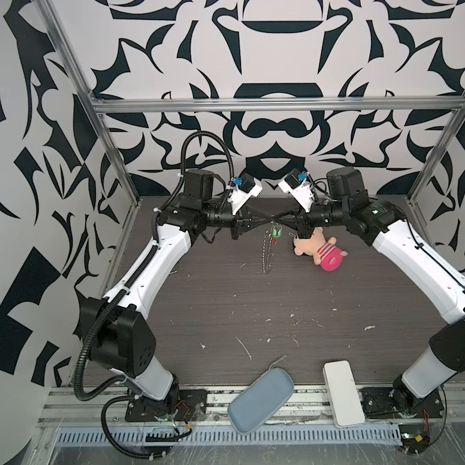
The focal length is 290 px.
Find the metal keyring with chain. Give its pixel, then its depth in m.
(267, 240), 0.791 m
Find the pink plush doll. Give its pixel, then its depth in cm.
(325, 254), 98.7 cm
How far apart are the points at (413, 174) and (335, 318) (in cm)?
70.7
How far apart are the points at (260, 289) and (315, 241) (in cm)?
25.0
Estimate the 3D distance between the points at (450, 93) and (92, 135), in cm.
121.3
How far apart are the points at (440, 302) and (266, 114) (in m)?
0.788
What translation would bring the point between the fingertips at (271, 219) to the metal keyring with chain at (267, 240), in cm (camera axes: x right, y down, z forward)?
-0.8, 5.6, 5.9
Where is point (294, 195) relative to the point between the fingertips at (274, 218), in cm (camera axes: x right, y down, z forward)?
4.0, -4.9, -8.7
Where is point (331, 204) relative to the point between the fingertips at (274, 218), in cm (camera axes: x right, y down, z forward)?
12.3, -2.9, -7.9
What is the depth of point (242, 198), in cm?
65.9
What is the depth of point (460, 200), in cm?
100.0
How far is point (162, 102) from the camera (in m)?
0.959
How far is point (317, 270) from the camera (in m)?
0.997
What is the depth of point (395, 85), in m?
0.933
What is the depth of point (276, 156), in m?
1.152
